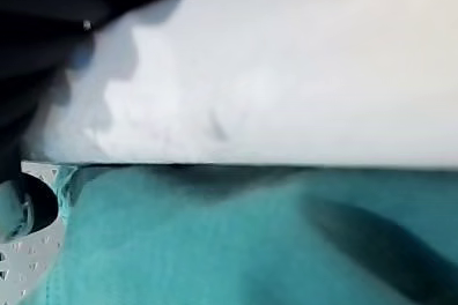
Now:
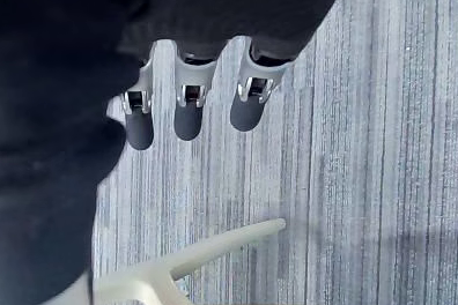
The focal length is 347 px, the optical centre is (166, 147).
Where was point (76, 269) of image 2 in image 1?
on the gripper
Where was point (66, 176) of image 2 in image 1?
on the gripper
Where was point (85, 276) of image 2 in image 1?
on the gripper
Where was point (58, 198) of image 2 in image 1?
on the gripper
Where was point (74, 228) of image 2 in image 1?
on the gripper
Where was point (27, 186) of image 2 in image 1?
on the gripper
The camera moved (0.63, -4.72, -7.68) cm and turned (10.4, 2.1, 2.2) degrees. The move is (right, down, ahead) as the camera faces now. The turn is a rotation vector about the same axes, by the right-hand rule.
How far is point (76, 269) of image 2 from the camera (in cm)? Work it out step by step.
In image 1: it moves with the camera, so can't triangulate
Depth ≈ 7.0 cm
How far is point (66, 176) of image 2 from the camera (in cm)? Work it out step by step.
In image 1: it moves with the camera, so can't triangulate
Depth ≈ 6.0 cm
